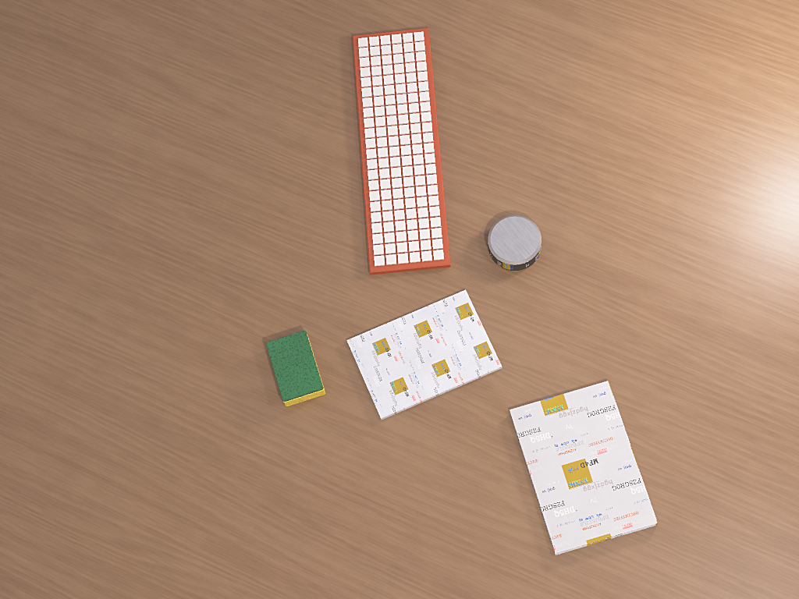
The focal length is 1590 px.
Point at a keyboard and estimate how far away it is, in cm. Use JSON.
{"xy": [400, 152], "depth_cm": 260.3}
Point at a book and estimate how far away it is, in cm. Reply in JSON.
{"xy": [583, 468], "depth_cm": 239.4}
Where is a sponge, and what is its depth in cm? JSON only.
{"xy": [295, 368], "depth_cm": 246.7}
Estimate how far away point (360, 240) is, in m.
2.569
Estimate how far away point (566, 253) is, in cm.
253.4
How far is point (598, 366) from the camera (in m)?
2.464
